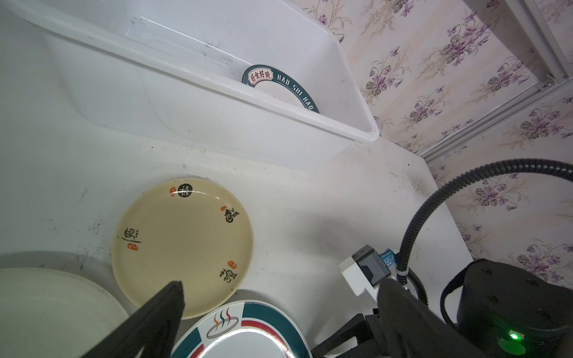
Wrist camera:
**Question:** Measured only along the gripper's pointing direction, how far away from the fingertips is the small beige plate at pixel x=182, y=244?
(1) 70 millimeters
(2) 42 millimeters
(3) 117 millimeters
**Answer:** (3) 117 millimeters

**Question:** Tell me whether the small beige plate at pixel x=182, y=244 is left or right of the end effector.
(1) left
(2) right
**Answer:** (1) left

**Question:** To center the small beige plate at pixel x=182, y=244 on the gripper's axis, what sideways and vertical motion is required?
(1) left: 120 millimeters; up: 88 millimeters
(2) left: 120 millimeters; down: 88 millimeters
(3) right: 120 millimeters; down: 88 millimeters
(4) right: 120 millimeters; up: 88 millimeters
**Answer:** (2) left: 120 millimeters; down: 88 millimeters

